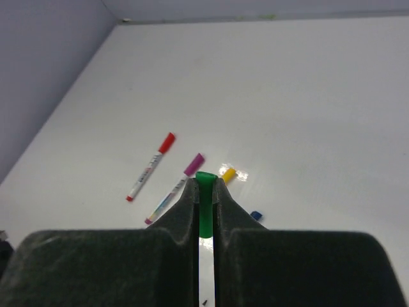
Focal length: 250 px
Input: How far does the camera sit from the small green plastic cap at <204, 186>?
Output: 0.130m
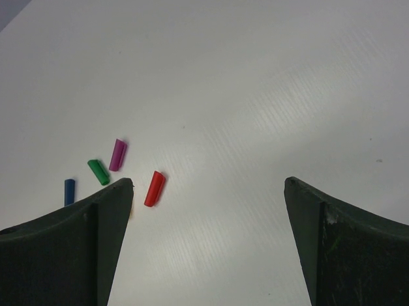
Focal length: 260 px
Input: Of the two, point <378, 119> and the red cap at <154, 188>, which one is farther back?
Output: the red cap at <154, 188>
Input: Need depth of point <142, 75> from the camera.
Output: 0.345m
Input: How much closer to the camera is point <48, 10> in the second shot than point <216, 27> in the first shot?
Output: 0.109m
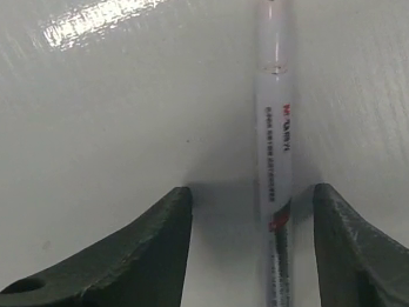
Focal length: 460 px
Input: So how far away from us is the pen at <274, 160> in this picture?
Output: 0.142m
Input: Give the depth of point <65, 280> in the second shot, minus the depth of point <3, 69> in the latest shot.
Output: -0.062m
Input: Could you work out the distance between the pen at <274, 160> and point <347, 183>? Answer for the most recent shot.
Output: 0.025m
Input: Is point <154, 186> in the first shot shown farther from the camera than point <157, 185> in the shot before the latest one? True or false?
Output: true
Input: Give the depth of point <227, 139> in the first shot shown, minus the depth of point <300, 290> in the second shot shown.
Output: 0.195m
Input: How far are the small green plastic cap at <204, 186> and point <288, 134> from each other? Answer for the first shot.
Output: 0.287m
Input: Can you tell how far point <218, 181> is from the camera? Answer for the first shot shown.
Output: 0.137m
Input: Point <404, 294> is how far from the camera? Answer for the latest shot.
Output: 0.066m
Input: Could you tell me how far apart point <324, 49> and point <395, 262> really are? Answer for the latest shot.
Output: 0.067m
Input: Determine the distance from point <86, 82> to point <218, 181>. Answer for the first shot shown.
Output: 0.670m
